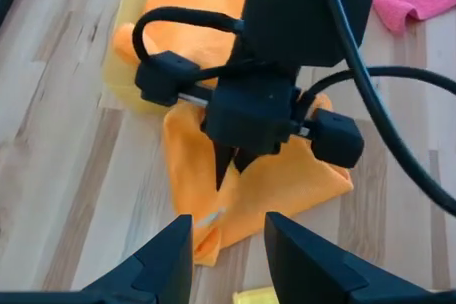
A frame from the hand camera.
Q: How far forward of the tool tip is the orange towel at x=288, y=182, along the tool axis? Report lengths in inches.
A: 8.3
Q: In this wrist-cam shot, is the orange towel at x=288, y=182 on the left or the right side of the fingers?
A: right
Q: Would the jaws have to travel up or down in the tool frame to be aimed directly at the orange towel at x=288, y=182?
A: down
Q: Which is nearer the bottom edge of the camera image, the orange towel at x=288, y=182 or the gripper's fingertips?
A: the gripper's fingertips
